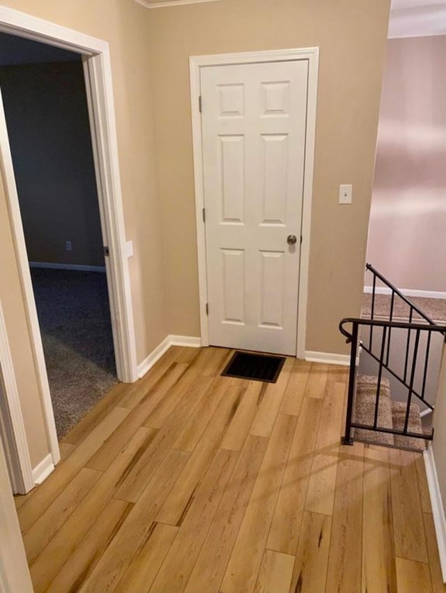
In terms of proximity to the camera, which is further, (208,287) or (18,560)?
(208,287)

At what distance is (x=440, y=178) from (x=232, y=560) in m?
4.06

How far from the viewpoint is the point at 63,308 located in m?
4.48

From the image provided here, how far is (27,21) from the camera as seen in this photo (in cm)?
186

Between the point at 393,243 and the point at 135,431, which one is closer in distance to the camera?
the point at 135,431

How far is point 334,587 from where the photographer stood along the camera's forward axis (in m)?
1.62

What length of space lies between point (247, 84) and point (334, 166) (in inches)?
30.5

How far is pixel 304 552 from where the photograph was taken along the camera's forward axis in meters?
1.76

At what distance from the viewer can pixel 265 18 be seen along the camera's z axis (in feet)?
8.93

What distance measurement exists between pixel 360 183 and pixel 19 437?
2416 millimetres

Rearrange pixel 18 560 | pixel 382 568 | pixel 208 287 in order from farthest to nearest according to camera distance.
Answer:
pixel 208 287, pixel 382 568, pixel 18 560

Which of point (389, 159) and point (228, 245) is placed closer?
point (228, 245)

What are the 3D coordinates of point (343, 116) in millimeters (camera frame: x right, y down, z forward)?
(755, -1127, 2771)

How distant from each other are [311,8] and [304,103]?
52cm

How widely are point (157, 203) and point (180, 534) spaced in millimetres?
2207

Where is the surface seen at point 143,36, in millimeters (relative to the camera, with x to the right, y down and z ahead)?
(-518, -1700, 2891)

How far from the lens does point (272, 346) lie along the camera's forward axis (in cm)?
338

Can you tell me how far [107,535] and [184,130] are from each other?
2495 mm

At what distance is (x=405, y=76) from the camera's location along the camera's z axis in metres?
4.23

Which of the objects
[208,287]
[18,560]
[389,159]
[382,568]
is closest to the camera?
[18,560]

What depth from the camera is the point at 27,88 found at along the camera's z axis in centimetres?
532

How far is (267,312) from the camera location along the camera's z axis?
332cm

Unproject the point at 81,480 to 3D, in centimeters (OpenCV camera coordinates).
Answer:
(-69, 90, 217)
